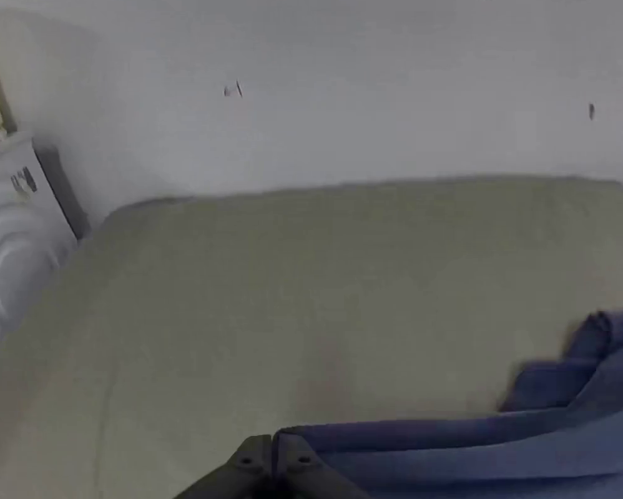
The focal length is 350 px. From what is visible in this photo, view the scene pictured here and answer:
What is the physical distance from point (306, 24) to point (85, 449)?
0.906 m

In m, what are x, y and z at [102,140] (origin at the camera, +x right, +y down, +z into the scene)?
(-0.613, -0.344, 0.912)

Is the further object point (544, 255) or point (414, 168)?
point (414, 168)

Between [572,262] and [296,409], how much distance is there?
1.638ft

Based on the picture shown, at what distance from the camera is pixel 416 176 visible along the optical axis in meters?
0.910

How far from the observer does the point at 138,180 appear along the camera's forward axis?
0.979 m

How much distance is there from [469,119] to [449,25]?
0.238 metres

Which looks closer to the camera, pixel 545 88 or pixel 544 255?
pixel 544 255

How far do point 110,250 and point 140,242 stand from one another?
77mm

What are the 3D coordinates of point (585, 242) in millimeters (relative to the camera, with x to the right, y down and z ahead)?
(506, -29, 536)

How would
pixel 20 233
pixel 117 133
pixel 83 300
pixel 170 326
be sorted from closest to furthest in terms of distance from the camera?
pixel 170 326 → pixel 83 300 → pixel 20 233 → pixel 117 133

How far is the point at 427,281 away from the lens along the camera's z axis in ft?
1.640

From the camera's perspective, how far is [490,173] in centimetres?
87.3

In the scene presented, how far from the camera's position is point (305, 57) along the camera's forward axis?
0.775 meters

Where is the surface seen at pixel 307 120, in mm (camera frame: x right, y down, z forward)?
(-6, -324, 861)

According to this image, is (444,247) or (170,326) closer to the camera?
(170,326)

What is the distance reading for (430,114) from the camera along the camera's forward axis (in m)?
0.822

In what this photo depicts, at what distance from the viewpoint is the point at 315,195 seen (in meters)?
0.813

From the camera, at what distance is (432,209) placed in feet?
2.256

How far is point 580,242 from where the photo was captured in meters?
0.538

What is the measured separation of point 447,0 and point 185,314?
0.868 metres

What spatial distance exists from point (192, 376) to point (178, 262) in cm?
28.6

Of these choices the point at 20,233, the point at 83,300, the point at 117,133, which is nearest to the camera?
the point at 83,300
